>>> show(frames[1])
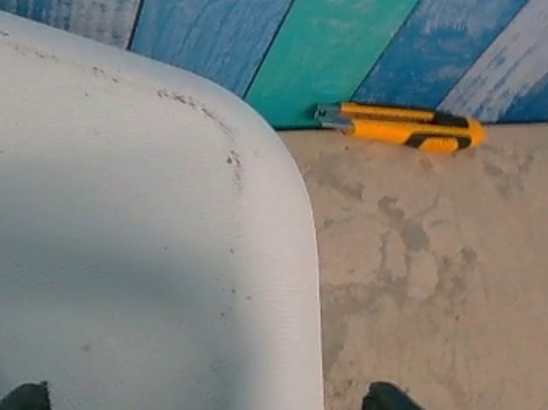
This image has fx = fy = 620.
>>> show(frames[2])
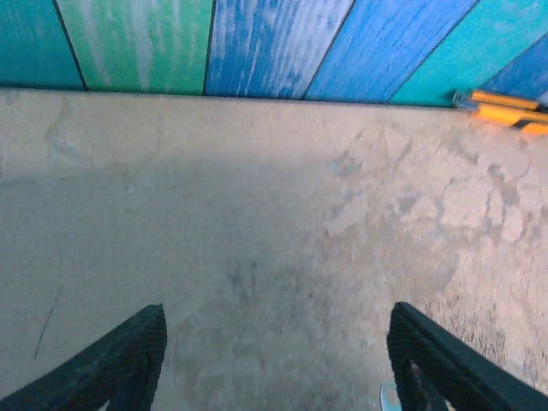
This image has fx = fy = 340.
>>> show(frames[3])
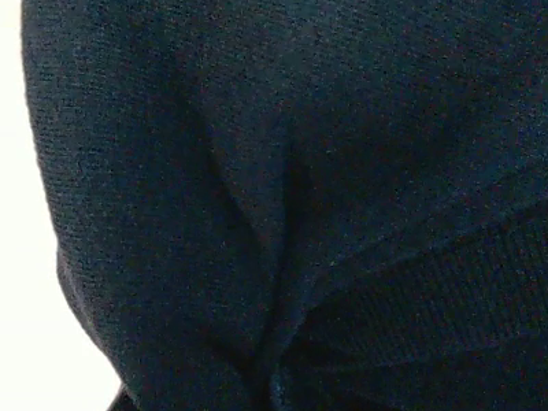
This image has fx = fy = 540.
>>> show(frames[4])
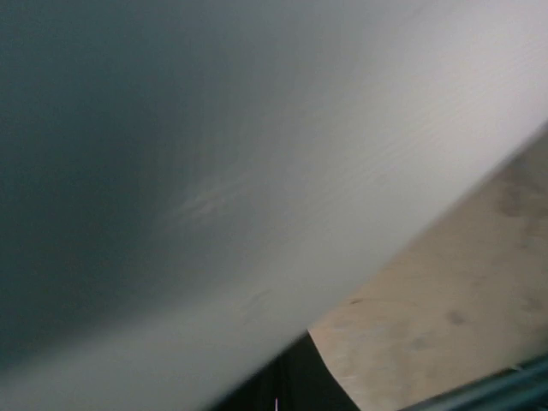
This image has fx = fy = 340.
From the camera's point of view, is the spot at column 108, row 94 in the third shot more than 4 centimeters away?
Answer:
yep
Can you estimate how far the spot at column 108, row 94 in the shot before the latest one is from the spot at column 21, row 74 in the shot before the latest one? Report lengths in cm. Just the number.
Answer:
3.6
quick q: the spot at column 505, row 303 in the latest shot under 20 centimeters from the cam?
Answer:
nope
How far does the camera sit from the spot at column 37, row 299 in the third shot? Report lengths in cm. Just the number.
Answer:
10.9
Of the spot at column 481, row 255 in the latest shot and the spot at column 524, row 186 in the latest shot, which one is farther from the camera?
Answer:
spot at column 524, row 186 in the latest shot
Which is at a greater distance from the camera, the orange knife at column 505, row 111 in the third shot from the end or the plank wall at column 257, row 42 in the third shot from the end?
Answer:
orange knife
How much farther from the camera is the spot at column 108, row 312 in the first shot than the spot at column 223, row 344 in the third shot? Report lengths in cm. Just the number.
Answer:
3.7
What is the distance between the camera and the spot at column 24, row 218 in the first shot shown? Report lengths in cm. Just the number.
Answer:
11.9
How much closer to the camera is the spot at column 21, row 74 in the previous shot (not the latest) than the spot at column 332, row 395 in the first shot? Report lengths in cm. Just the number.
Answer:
26.6
